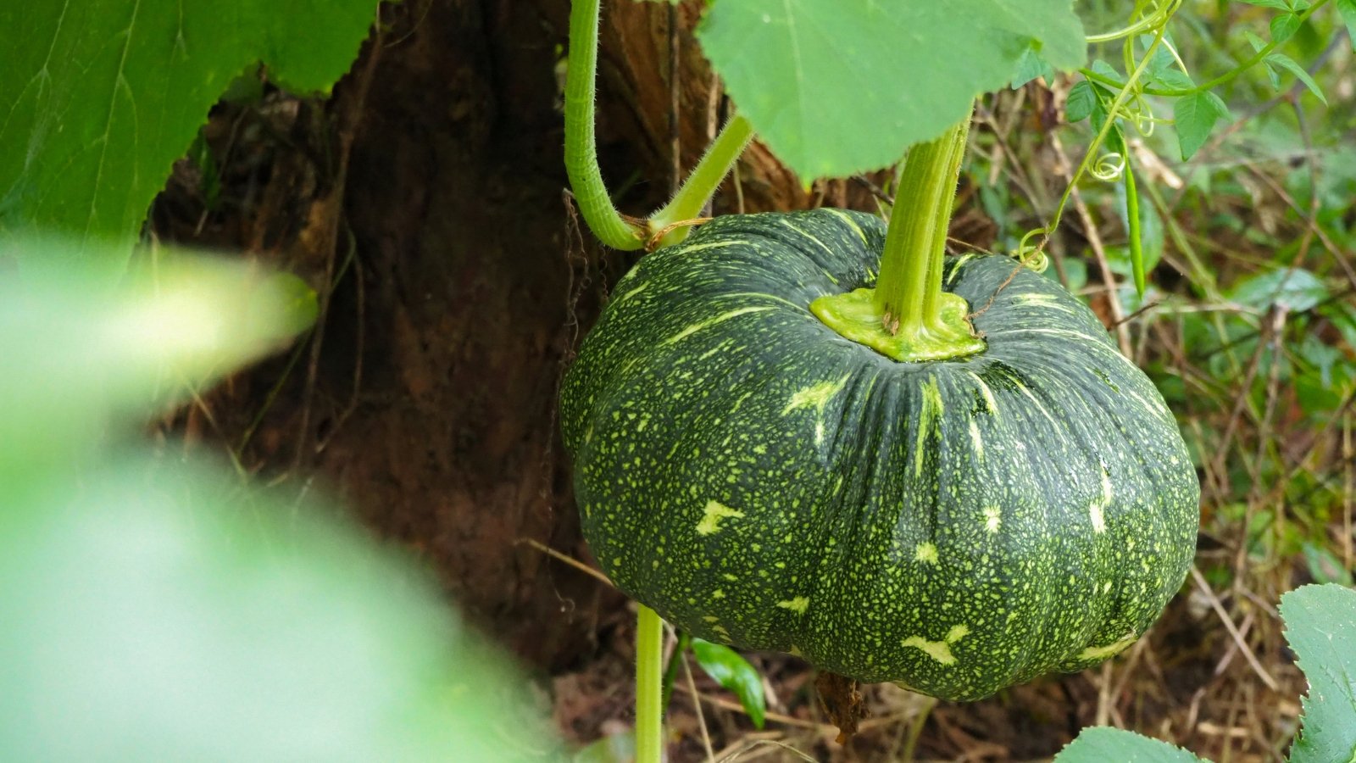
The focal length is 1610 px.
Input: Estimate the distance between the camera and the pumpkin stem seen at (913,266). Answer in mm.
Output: 522
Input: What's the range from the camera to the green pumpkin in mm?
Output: 492
